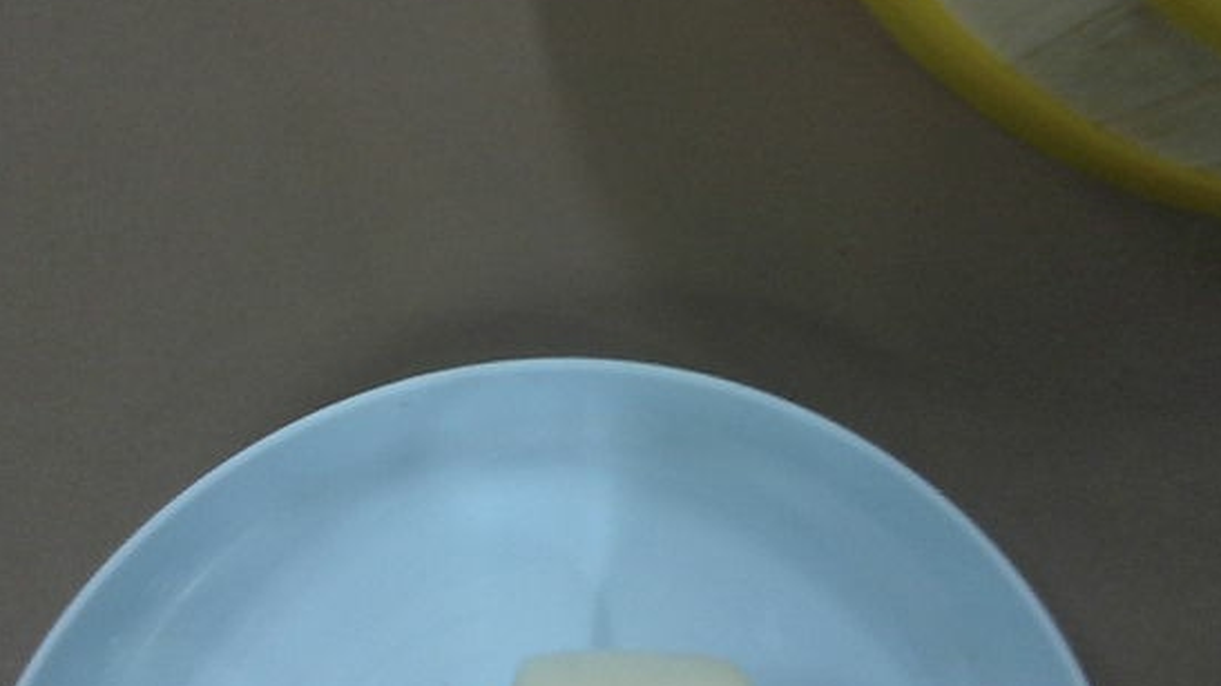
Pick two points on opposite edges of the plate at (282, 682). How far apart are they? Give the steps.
Physical size: about 14.8 cm
Edge pixels: (65, 610), (1045, 610)
Size in pixels = 1045 - 65 = 980 px
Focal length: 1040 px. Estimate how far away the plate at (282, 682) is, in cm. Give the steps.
Depth = focal length * physical size / size in pixels = 1040 * 14.8 / 980 = 15.7 cm
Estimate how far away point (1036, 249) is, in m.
0.184
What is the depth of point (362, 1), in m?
0.180
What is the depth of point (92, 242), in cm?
17.8
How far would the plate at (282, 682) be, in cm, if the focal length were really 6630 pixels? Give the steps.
Depth = focal length * physical size / size in pixels = 6630 * 14.8 / 980 = 100.1 cm
